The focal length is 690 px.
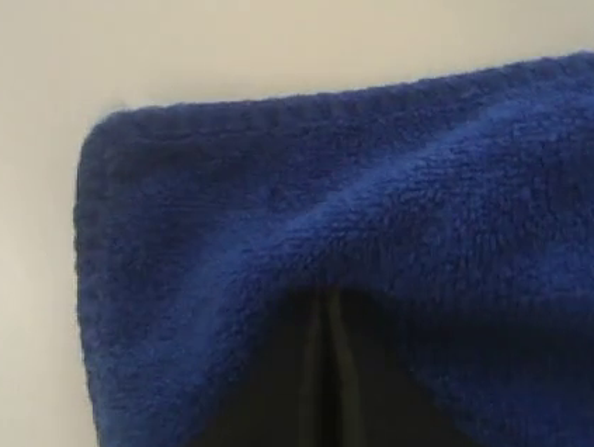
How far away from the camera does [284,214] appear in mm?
128

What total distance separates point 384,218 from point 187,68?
0.210 ft

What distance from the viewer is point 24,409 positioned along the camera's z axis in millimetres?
158

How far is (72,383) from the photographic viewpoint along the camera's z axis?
15.6cm

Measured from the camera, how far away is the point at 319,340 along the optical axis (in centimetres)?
9.9

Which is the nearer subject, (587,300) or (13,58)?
(587,300)

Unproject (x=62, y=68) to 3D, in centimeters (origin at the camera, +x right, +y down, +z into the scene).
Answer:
(-5.6, -3.7, 16.5)

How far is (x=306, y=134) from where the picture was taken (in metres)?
0.13

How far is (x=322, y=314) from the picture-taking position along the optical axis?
107mm

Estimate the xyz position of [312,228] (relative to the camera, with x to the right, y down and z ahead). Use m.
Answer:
(0.003, 0.001, 0.123)

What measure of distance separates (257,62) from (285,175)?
35 millimetres

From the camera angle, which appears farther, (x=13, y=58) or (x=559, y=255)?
(x=13, y=58)

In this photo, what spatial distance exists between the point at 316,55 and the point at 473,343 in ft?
0.23

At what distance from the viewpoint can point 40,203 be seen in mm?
163

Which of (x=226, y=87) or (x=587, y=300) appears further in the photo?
(x=226, y=87)

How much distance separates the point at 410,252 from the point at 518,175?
0.075 ft

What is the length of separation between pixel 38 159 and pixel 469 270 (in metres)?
0.10

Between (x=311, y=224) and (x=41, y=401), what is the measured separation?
0.253 feet

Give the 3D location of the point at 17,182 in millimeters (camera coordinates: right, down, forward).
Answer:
(-65, -10, 165)

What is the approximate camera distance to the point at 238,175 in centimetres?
13.4

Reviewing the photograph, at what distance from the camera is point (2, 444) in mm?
159
